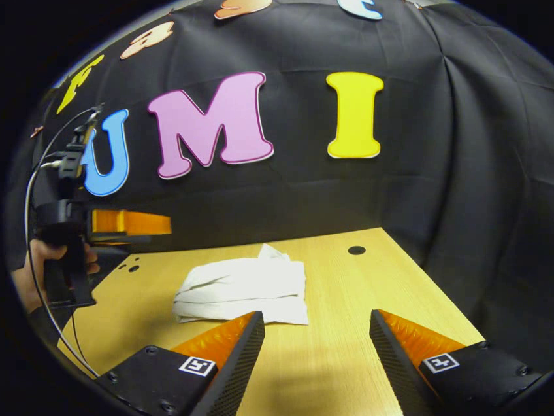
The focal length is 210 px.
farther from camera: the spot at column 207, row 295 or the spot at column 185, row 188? the spot at column 185, row 188
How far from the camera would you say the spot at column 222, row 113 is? 52.2 cm
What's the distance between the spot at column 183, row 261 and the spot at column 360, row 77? 91.0 cm
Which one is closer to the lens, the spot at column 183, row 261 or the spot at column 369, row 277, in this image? the spot at column 369, row 277
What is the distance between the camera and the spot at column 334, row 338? 31.0 cm
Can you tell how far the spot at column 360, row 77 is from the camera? 46.8 cm
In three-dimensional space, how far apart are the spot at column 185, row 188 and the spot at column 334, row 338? 61.5 cm
